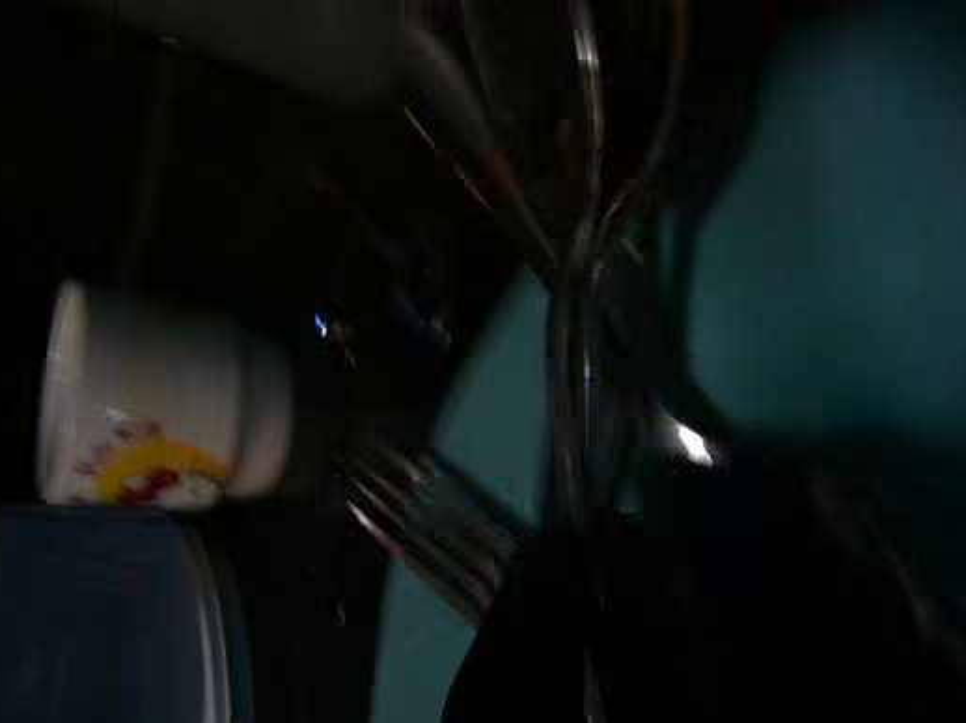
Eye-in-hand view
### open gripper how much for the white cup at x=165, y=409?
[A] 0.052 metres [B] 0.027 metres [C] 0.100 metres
C

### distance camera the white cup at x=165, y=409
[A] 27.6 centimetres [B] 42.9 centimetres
A

